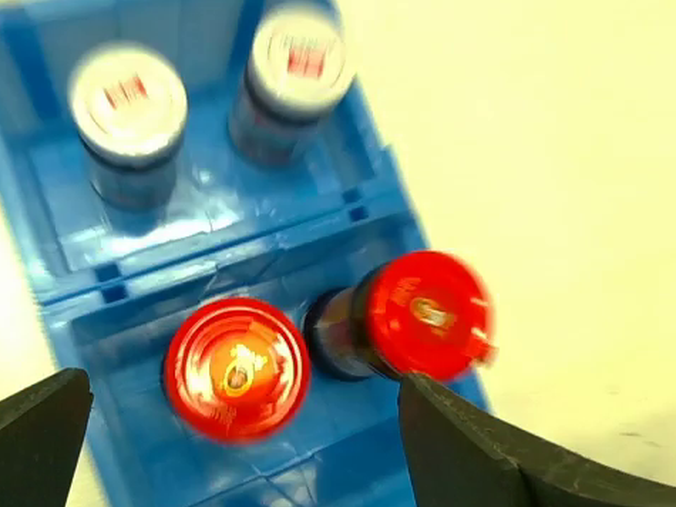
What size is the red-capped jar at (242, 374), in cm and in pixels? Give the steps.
Physical size ≈ 6.5 cm
Endpoints: (187, 319), (288, 421)
Apparent size = √((288 - 187)² + (421 - 319)²) = 144 px
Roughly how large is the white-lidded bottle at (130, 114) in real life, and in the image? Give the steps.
Physical size ≈ 10.2 cm
Endpoints: (117, 44), (149, 206)
Apparent size = √((149 - 117)² + (206 - 44)²) = 165 px
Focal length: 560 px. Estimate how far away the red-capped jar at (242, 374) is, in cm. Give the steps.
Distance from the camera = focal length × physical size / apparent size = 560 × 6.5 / 144 = 25.3 cm
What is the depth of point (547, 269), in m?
0.448
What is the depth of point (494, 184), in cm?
44.6
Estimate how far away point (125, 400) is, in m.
0.371
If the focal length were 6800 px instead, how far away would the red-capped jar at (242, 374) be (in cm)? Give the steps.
Distance from the camera = focal length × physical size / apparent size = 6800 × 6.5 / 144 = 306.9 cm
